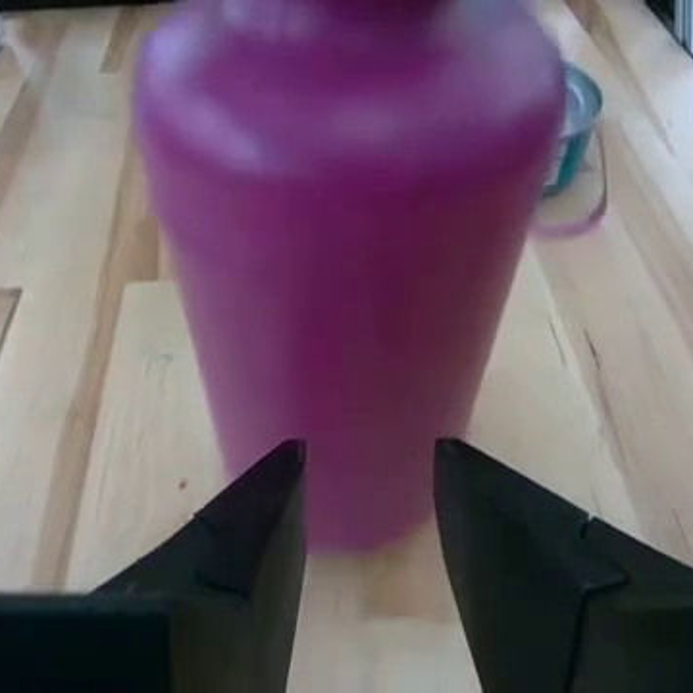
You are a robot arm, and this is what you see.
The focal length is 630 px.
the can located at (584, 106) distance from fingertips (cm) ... 25
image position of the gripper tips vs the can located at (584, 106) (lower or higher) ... lower
